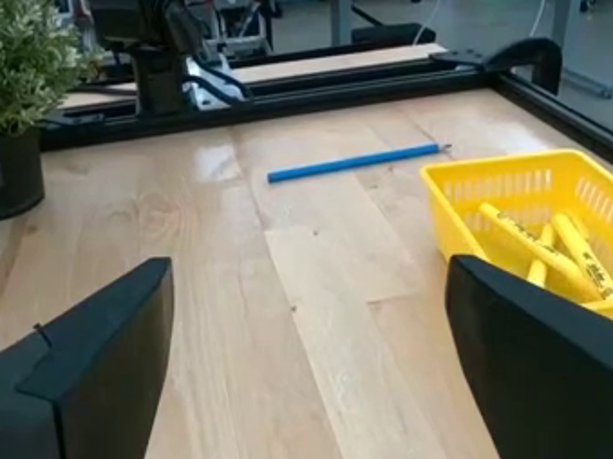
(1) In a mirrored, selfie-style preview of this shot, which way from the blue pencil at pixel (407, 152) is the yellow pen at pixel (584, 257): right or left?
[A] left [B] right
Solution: [A] left
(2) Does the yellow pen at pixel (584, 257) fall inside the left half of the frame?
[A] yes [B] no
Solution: [B] no
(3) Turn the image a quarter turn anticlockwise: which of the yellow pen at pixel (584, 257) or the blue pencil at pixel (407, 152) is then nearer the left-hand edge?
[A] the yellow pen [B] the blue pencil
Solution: [B] the blue pencil
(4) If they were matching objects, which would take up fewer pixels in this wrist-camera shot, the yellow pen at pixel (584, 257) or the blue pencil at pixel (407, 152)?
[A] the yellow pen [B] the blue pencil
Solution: [B] the blue pencil
